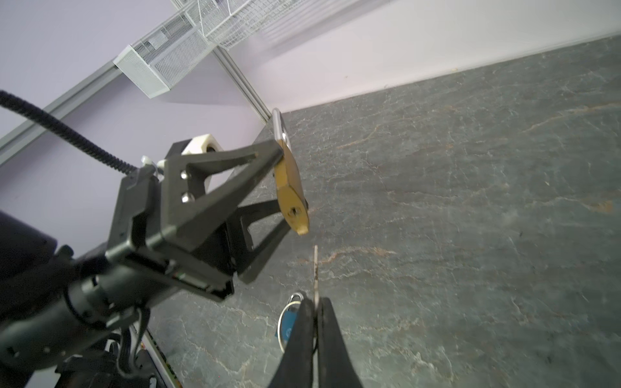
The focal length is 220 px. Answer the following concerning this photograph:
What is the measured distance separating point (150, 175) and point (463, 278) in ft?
1.065

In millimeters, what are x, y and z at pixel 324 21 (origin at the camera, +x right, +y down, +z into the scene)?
(27, -391, 550)

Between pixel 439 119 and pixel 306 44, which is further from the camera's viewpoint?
pixel 306 44

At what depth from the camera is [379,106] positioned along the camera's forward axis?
53.9 centimetres

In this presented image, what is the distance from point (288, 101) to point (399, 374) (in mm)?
771

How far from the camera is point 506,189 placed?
288 mm

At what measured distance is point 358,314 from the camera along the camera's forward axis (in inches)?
11.45

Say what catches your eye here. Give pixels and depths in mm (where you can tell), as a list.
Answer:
- keyhole [295,210]: 154 mm
- thin silver key [316,269]
- small blue padlock [285,322]: 77 mm

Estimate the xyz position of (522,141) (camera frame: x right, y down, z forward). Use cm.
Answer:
(30.1, -6.1, 31.4)

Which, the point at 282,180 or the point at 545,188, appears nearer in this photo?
the point at 282,180

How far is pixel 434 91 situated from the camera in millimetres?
472

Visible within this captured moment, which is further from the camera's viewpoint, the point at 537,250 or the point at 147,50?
the point at 147,50

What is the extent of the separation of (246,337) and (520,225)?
413 mm

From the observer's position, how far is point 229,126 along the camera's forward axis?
799 millimetres

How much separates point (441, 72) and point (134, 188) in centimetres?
59.5

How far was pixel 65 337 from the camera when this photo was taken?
0.131m

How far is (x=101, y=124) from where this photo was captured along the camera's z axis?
545 millimetres

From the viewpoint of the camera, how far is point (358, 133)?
52.0cm
